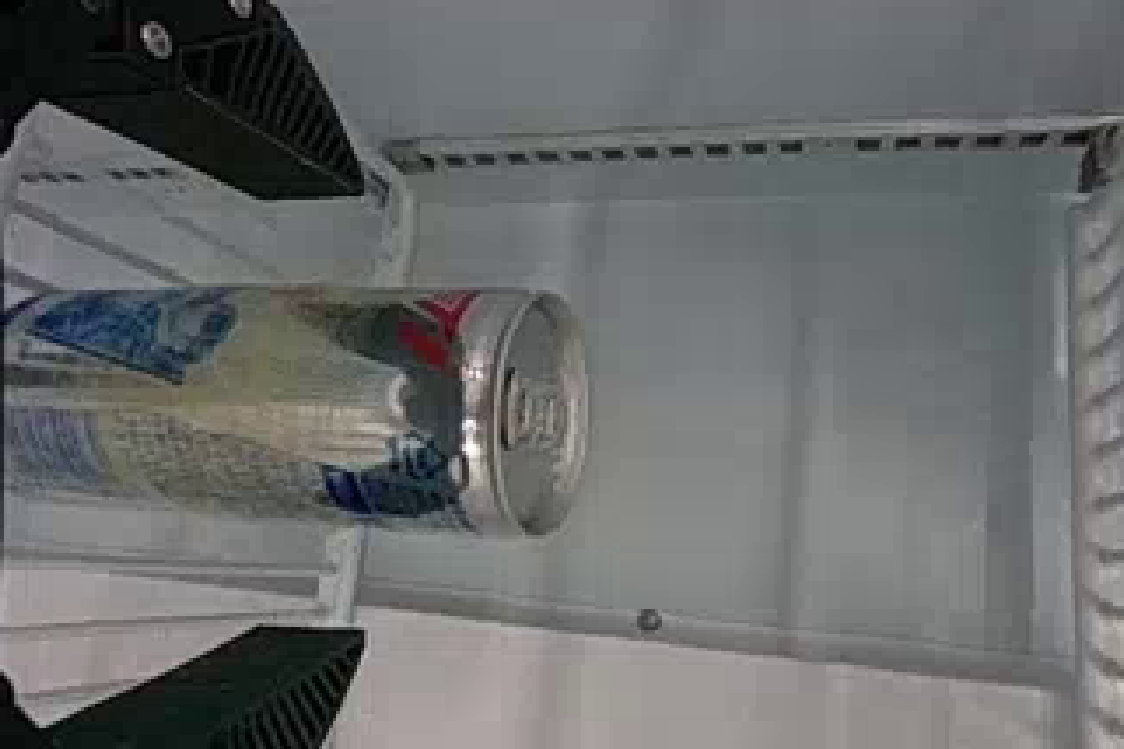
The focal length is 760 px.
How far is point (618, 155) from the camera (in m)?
0.305
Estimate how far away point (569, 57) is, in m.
0.254
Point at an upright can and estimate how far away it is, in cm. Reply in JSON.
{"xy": [306, 404], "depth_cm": 14.6}
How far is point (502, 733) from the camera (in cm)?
28.9
